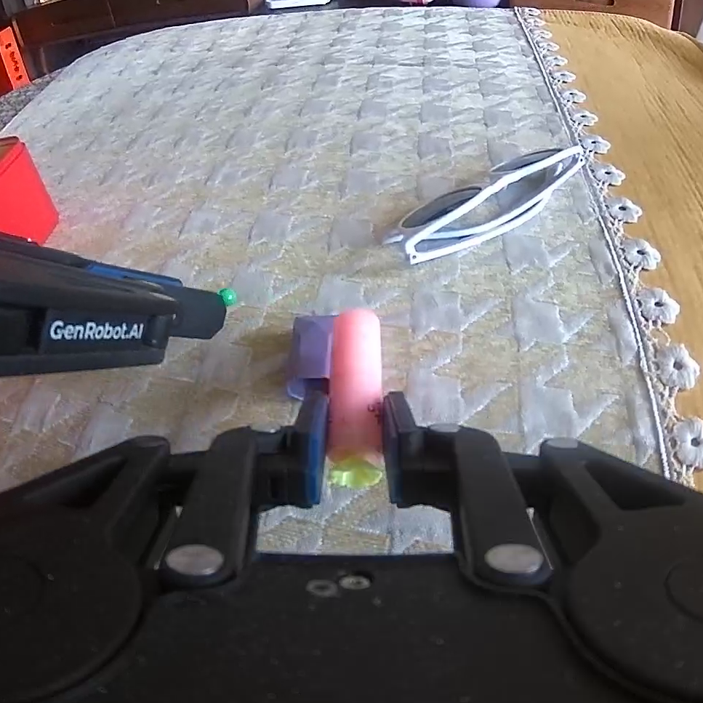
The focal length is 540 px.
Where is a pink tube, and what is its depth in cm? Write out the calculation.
Position in the image: (358, 367)
Edge pixels: (329, 386), (382, 386)
Span in pixels = 382 − 329 = 53 px
True span ≈ 1.4 cm
Depth = focal length × true span ÷ span in pixels = 540 × 1.4 ÷ 53 = 14.3 cm
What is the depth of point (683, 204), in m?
0.268
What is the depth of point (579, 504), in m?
0.068
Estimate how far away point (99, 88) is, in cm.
47.1
